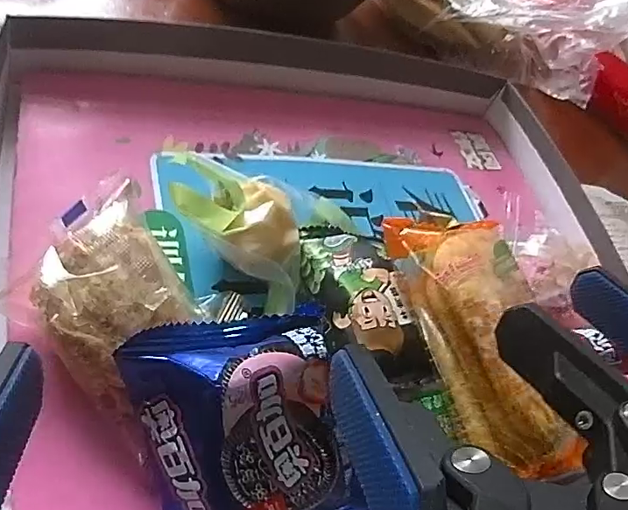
depth of the point at x=53, y=65 relative to the point at x=119, y=197, how much more
(in mm) Format: JSON
=> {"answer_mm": 46}
How far from the camera would you say the point at x=525, y=265 is in mm? Format: JSON
=> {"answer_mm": 229}
please estimate depth for the point at x=534, y=206
(in mm) Format: JSON
=> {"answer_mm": 310}
I'm wondering how far the point at x=526, y=363 is from the point at x=534, y=206. (in mm) Format: JSON
=> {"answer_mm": 190}
Estimate the camera's range to the point at x=243, y=450. (in mm) Format: JSON
=> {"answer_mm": 131}
